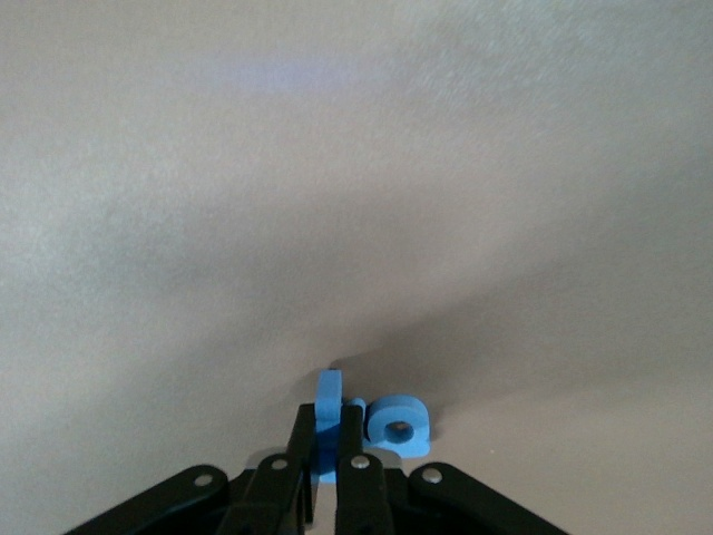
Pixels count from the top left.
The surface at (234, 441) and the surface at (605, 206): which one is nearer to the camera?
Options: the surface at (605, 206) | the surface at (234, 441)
the surface at (605, 206)
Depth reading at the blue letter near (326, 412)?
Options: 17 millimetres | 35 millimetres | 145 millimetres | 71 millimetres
145 millimetres
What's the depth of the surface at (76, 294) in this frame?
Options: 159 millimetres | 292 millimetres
159 millimetres
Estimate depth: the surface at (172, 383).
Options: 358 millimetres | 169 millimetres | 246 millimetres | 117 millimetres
169 millimetres
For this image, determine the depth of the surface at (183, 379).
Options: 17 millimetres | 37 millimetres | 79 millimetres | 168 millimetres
168 millimetres
